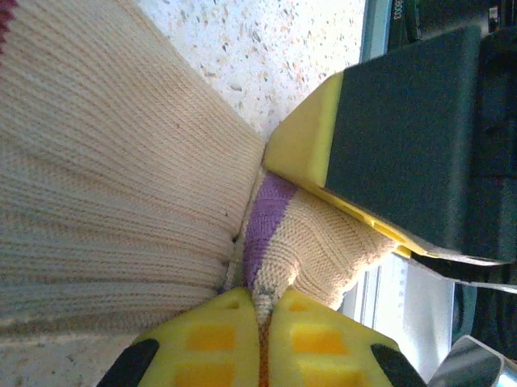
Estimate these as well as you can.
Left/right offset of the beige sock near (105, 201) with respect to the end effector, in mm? Left 40 mm.
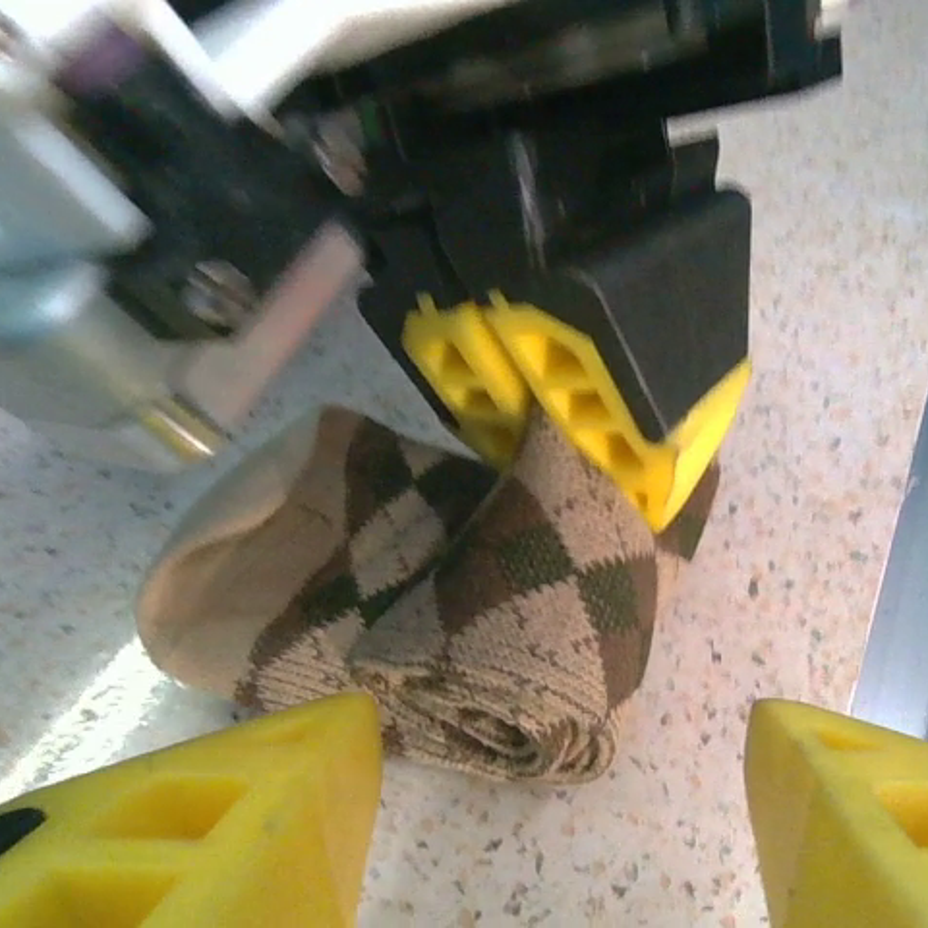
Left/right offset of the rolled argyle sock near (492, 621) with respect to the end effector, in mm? Left 12 mm.
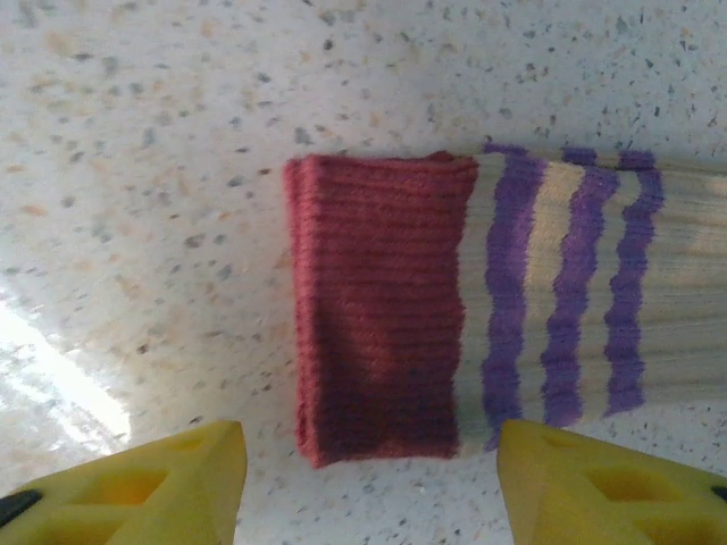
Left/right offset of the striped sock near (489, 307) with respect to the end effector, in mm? Right 30 mm.
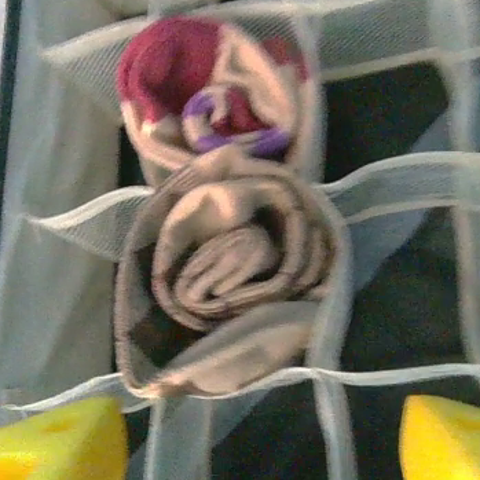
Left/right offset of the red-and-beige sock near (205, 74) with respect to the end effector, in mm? Left 23 mm.
